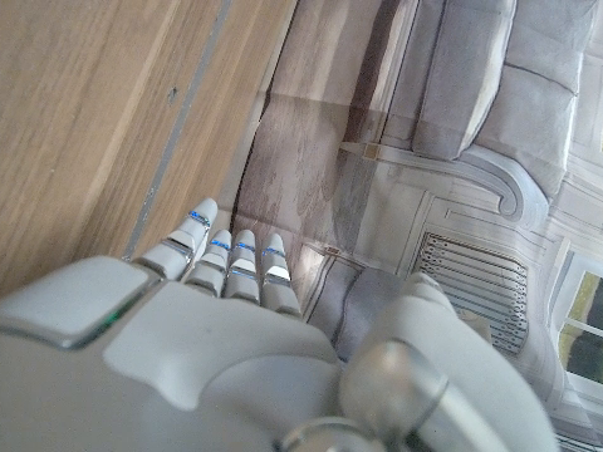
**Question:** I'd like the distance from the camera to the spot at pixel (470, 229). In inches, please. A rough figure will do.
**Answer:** Estimated at 19 inches.

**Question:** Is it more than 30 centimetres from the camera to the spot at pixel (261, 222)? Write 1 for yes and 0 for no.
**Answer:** 1

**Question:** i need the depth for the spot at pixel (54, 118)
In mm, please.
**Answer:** Close to 135 millimetres.

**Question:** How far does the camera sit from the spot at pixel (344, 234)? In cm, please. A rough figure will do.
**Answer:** About 54 centimetres from the camera.

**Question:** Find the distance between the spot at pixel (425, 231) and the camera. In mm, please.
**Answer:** That's 491 millimetres.

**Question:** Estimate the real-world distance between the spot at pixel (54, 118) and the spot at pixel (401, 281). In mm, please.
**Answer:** Estimated: 505 millimetres.

